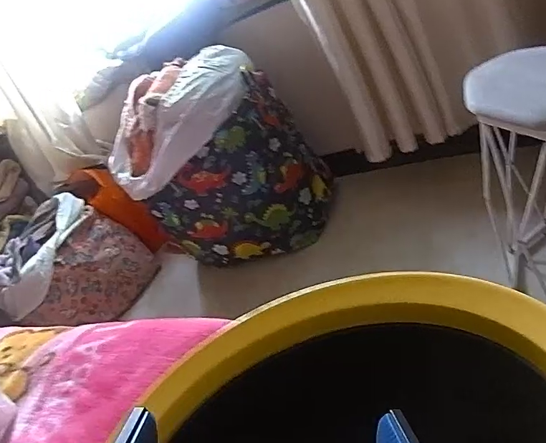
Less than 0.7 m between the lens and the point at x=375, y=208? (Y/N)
N
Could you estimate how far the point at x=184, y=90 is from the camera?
1.092 m
